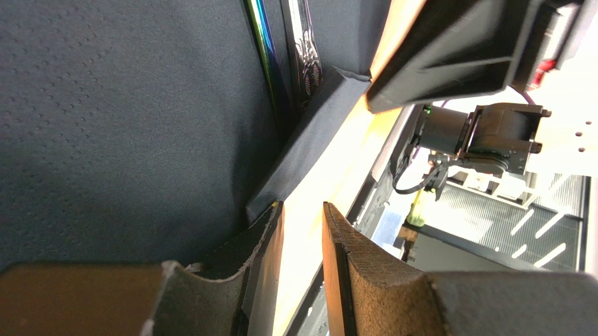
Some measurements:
the spot at pixel (294, 38) depth estimate = 11.3cm
the spot at pixel (579, 197) depth estimate = 377.9cm
greater camera distance (the spot at pixel (483, 55), the spot at pixel (299, 60)) = the spot at pixel (483, 55)
the spot at pixel (482, 106) depth value = 40.7cm
range the spot at pixel (482, 106) to the spot at pixel (299, 60) = 37.9cm
